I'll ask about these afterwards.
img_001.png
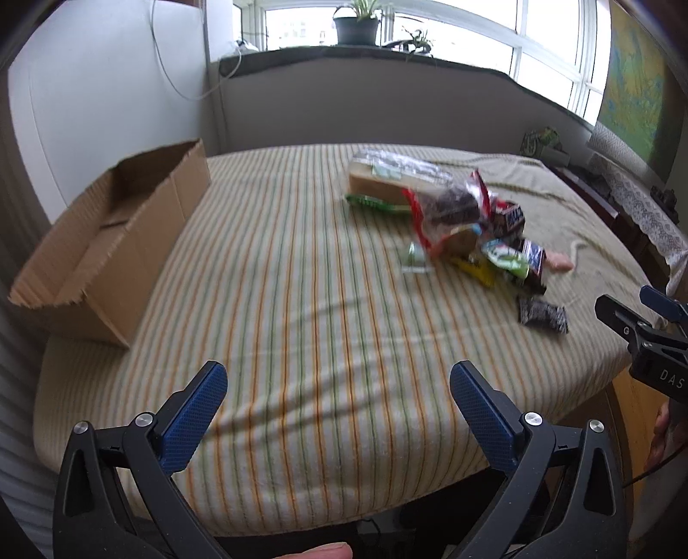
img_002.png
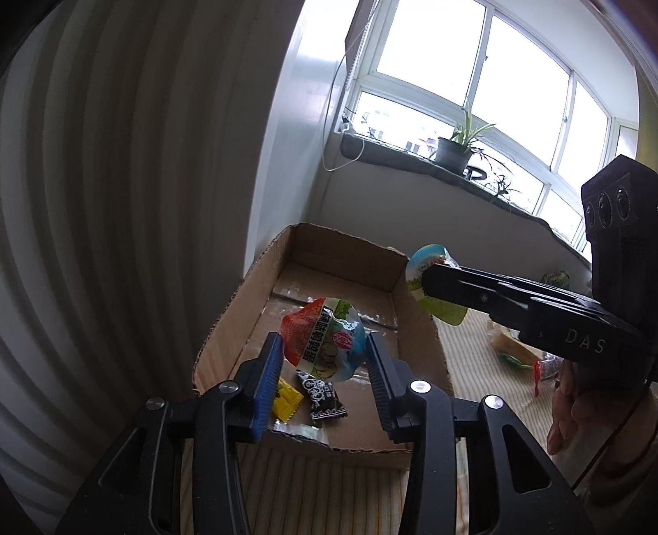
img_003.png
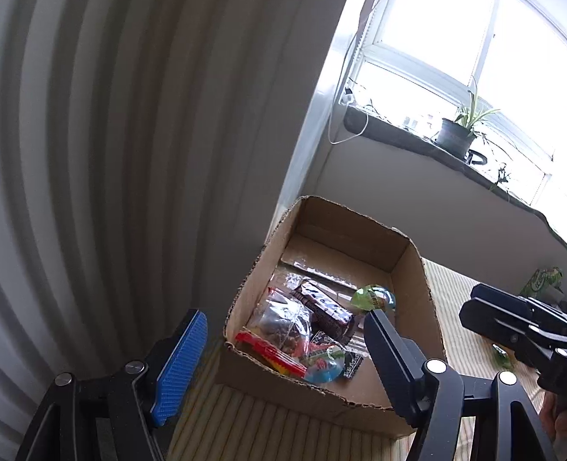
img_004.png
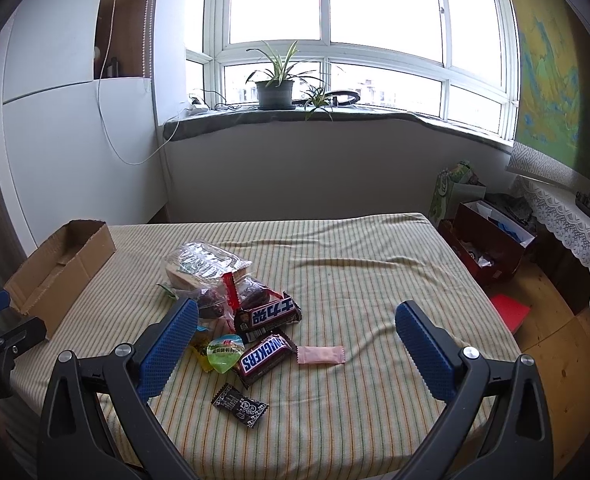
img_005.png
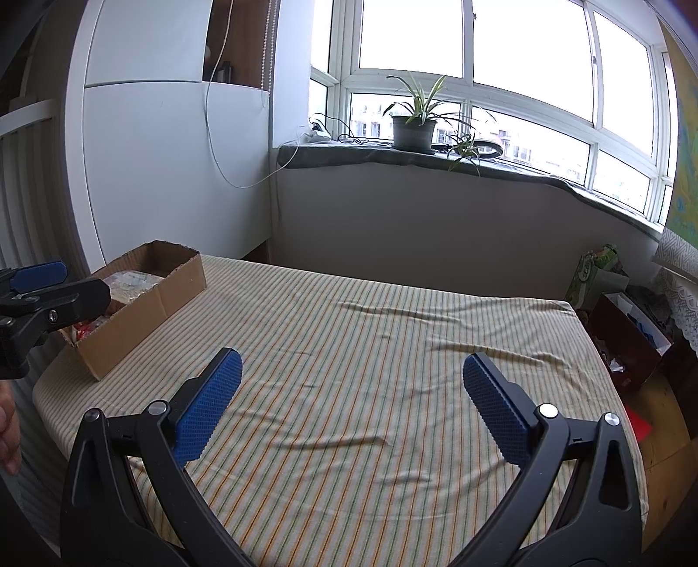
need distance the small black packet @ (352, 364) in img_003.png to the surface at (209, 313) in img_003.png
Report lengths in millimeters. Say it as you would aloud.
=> One hundred sixty-seven millimetres
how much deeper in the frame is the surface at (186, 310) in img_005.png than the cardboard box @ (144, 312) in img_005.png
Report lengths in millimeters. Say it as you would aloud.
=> Sixty-eight millimetres
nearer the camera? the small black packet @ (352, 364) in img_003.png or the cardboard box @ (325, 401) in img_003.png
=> The cardboard box
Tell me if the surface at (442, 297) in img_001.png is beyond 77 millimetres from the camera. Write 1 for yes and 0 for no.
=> 1
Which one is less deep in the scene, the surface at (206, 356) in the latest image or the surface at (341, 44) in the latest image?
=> The surface at (206, 356) in the latest image
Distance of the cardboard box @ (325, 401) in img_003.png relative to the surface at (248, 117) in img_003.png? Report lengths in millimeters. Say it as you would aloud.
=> One hundred ninety-three millimetres
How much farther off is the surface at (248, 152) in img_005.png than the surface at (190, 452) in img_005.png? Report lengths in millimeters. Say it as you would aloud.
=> Six hundred thirty millimetres
